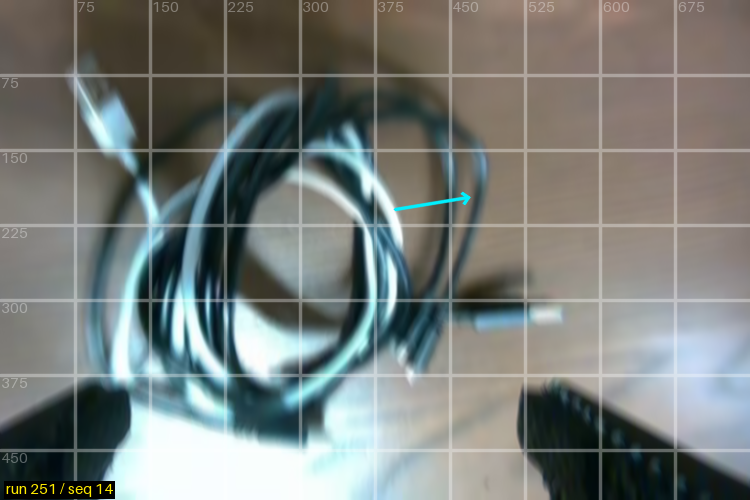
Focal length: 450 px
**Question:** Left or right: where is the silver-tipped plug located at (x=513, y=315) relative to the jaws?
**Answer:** Right, as far as I can tell.

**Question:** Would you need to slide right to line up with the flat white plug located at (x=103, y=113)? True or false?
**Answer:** False

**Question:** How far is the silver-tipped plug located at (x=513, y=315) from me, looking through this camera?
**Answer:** Looks like 8.5 inches.

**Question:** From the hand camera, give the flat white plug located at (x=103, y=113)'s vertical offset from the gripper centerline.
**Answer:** That's 1.8 inches up, gripper frame.

